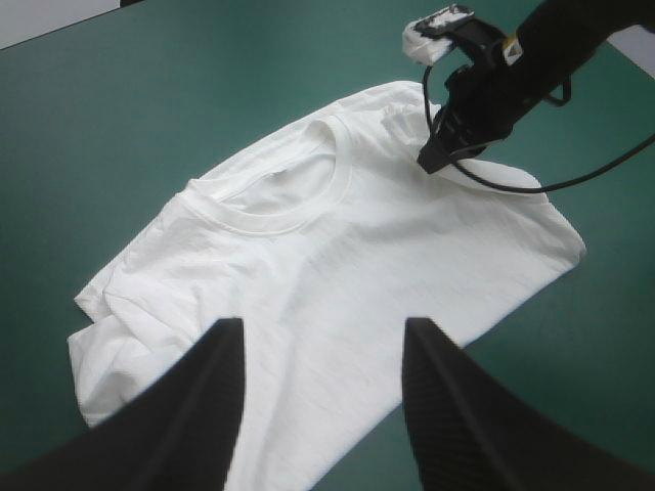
> What's the depth of the spot at pixel (x=387, y=475) in this frame, in cm?
about 41.7 centimetres
> What's the depth of the spot at pixel (x=228, y=287) in this frame, in cm?
about 46.3 centimetres
> What's the depth of the spot at pixel (x=380, y=61) in this frame, in cm?
about 64.1 centimetres
